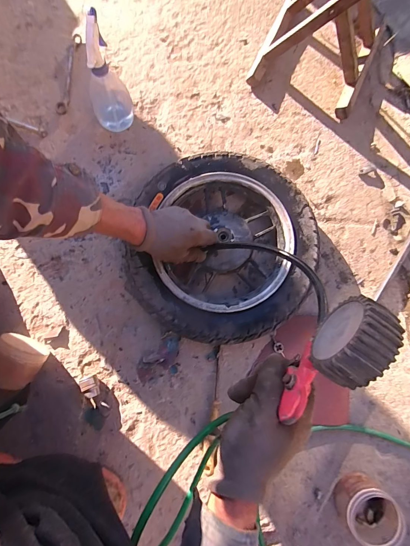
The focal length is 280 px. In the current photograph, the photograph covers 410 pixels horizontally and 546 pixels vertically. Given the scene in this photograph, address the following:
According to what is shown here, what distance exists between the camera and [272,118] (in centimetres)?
63.1

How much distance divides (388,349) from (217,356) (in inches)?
14.21

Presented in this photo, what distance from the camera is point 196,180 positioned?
0.540m

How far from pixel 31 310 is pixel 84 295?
10.4cm

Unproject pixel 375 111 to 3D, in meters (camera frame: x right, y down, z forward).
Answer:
(0.389, -0.369, 0.627)

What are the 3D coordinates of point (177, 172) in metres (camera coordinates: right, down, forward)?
(-0.055, -0.200, 0.541)

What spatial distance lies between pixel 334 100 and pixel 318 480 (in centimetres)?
78.6

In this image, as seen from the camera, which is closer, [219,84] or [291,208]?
[291,208]

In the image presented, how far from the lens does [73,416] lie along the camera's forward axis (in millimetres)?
502

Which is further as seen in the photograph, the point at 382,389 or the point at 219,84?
the point at 219,84

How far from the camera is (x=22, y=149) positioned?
30.5 cm

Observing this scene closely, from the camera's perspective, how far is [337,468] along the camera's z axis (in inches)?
19.72

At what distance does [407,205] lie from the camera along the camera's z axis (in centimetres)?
58.4

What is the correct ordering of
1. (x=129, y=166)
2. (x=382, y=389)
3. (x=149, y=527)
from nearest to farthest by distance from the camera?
(x=149, y=527), (x=382, y=389), (x=129, y=166)

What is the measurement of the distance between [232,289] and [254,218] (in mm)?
150

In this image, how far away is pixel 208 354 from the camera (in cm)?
53.1

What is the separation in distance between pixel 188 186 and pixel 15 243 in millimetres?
371

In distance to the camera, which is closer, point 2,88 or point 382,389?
point 382,389

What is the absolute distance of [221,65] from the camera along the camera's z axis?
2.155 ft

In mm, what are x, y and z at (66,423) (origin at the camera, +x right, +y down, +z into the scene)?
(-250, 271, 500)

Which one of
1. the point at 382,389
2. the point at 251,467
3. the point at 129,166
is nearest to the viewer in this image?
the point at 251,467

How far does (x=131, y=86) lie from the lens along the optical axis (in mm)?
639

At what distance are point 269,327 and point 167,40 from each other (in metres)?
0.710
